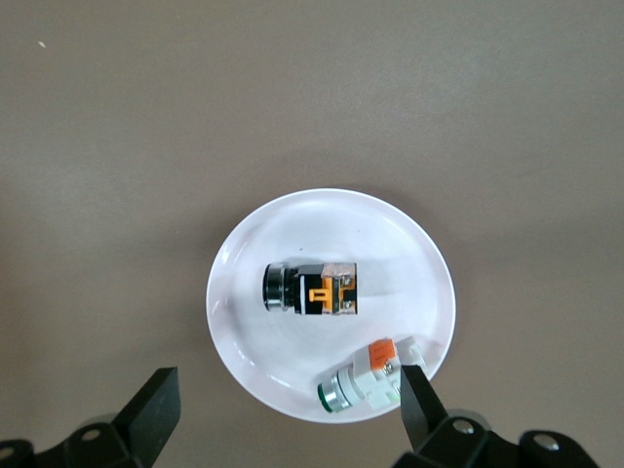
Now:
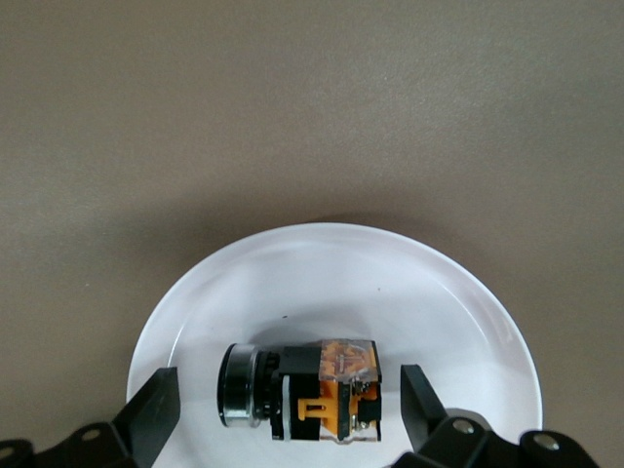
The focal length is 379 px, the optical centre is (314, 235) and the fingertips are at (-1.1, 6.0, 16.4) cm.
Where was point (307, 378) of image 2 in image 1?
[314, 277]
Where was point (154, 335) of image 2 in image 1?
[223, 259]
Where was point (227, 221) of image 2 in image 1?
[265, 190]
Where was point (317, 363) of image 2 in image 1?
[320, 269]
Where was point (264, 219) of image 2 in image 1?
[288, 189]
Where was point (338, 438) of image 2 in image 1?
[332, 312]
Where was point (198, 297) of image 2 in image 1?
[248, 237]
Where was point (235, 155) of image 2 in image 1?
[270, 149]
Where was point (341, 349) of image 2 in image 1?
[336, 267]
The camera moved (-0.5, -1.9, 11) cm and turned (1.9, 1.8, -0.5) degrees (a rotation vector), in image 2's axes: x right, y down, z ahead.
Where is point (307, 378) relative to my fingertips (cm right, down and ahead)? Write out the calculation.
Match in image 1: (314, 277)
Lens distortion: small
Without the rotation = (314, 277) rotated by (-1.9, -1.8, 0.5) degrees = (302, 290)
Disparity in y = 290 - 378 = -88 px
Pixels from centre = 290 - 235 = 55 px
Depth = (focal length * move down - pixels from centre * move ahead) / disparity = (379 * (-1.9) - 55 * 11) / (-88) = (-720.1 - 605) / (-88) = -1325.1 / (-88) = 15.1 cm
Right of the camera = (x - centre x) * depth / focal length = (307 - 314) * 15.1 / 379 = -0.3 cm
Down from the camera = (y - centre y) * depth / focal length = (378 - 235) * 15.1 / 379 = 5.7 cm
Offset = (right, down, depth) - fingertips = (-0.3, 5.7, 15.1) - (-1.1, 6.0, 16.4) = (0.8, -0.3, -1.3) cm
Between the fingers? yes
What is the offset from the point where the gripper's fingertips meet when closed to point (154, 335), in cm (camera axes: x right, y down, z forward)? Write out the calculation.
Match in image 1: (223, 259)
Lens distortion: small
Without the rotation = (223, 259) rotated by (-1.9, -1.8, 0.5) degrees = (210, 271)
Disparity in y = 271 - 335 = -64 px
Pixels from centre = 271 - 235 = 36 px
Depth = (focal length * move down - pixels from centre * move ahead) / disparity = (379 * (-1.9) - 36 * 11) / (-64) = (-720.1 - 396) / (-64) = -1116.1 / (-64) = 17.4 cm
Right of the camera = (x - centre x) * depth / focal length = (154 - 314) * 17.4 / 379 = -7.3 cm
Down from the camera = (y - centre y) * depth / focal length = (335 - 235) * 17.4 / 379 = 4.6 cm
Offset = (right, down, depth) - fingertips = (-7.3, 4.6, 17.4) - (-1.1, 6.0, 16.4) = (-6.2, -1.4, 1.0) cm
Between the fingers? no
